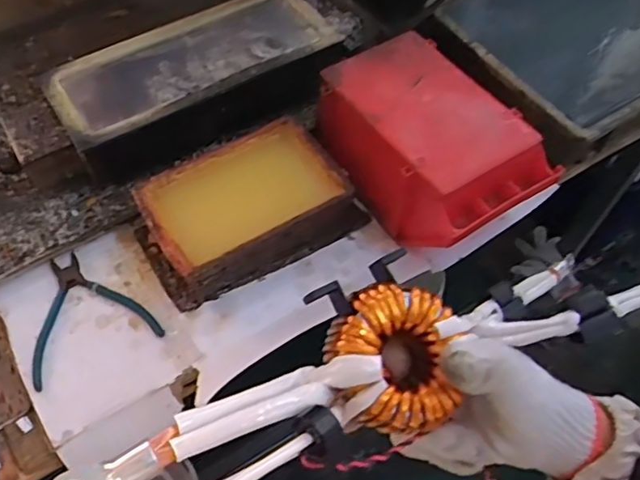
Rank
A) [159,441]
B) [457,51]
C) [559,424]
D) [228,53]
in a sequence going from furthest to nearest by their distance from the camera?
[457,51] > [228,53] > [559,424] > [159,441]

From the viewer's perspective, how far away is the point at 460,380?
29.9 cm

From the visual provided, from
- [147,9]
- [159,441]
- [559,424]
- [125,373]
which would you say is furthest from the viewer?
[147,9]

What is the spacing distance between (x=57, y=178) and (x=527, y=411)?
55.5 cm

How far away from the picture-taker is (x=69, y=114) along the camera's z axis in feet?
2.089

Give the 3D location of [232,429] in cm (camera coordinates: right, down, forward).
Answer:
(-4.2, 9.1, 28.4)

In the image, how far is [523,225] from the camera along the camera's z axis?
1488mm

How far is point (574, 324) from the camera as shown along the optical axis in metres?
0.352

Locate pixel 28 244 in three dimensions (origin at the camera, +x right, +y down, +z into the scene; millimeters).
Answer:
(-323, 4, 646)

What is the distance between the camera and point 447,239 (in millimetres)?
566

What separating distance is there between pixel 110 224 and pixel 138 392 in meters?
0.197

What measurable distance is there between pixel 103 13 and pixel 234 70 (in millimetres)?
311

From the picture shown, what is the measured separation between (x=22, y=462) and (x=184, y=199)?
294 mm

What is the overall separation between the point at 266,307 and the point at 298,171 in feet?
0.484

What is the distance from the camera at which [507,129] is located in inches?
23.85

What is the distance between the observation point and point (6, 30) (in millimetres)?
839

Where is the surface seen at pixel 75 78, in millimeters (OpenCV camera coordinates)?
(-286, -189, 684)

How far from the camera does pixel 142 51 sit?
705 mm

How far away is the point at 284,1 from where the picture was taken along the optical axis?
0.774m

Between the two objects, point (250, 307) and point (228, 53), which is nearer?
point (250, 307)

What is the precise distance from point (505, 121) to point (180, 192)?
34.1cm

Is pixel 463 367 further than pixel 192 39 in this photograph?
No

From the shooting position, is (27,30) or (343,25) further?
(27,30)
